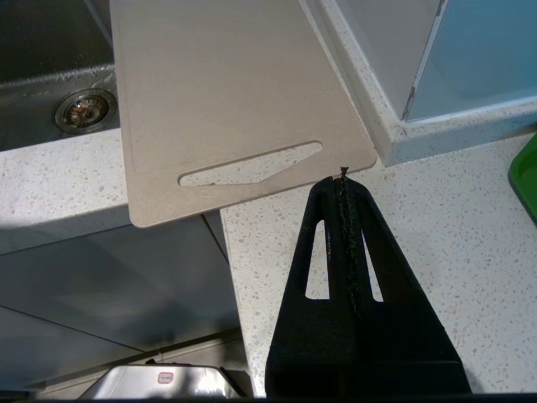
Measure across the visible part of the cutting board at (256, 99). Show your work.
True size ≈ 25.5 cm
Opposite edges: (120, 114), (347, 90)
Apparent size = sqrt((347 - 120)^2 + (114 - 90)^2) = 228 px
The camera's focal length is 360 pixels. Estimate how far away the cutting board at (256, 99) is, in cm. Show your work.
Distance = focal length * true size / apparent size = 360 * 25.5 / 228 = 40.3 cm
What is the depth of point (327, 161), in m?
0.365
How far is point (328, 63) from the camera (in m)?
0.426
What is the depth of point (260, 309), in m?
0.299
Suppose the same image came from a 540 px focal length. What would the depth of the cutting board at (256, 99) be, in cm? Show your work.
Distance = focal length * true size / apparent size = 540 * 25.5 / 228 = 60.4 cm
